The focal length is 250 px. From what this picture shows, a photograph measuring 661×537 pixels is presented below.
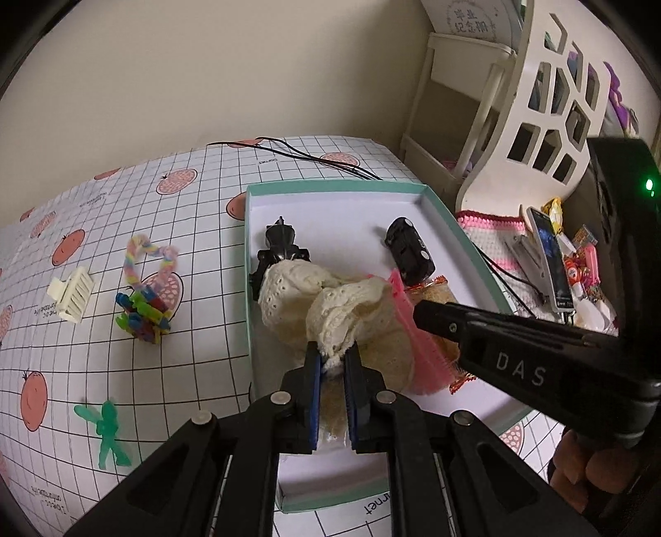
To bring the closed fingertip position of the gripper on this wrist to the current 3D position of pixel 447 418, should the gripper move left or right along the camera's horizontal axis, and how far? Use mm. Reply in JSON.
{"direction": "right", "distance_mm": 39}

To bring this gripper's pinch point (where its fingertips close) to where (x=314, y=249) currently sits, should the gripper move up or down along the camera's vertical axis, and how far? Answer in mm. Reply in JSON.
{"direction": "up", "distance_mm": 68}

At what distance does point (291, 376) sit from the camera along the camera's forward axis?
9.2cm

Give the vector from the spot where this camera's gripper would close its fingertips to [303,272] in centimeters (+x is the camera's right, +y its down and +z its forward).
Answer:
(-1.6, -4.2, 2.1)

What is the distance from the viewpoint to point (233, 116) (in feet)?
1.240

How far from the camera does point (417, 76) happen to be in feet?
1.264

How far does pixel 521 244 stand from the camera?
31.8cm

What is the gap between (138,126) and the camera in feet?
1.008

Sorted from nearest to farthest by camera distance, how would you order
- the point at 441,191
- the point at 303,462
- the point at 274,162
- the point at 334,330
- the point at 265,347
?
the point at 334,330, the point at 303,462, the point at 265,347, the point at 274,162, the point at 441,191

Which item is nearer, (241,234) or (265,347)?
(265,347)

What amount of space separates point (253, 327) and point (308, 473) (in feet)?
0.372

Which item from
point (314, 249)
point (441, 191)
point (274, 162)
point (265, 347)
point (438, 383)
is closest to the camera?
point (438, 383)

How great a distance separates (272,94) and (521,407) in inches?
22.93

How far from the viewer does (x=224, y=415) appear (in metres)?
0.147

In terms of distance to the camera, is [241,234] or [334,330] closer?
[334,330]

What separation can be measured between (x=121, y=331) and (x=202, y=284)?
91mm

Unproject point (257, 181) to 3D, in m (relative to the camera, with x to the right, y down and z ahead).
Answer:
(-0.097, -0.137, 0.312)

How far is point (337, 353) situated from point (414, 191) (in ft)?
0.889

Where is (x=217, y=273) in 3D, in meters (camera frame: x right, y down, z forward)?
(-0.102, -0.010, 0.216)

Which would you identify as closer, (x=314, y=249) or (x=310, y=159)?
(x=314, y=249)

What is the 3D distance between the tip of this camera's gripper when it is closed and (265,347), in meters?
0.067

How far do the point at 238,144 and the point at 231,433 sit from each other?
1.477 ft

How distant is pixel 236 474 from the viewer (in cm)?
4.5

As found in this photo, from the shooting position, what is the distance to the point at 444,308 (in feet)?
0.429

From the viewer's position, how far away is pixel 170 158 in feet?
1.116

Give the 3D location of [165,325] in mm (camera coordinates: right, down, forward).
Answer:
(-125, 31, 162)

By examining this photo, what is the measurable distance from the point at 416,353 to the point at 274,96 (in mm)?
479
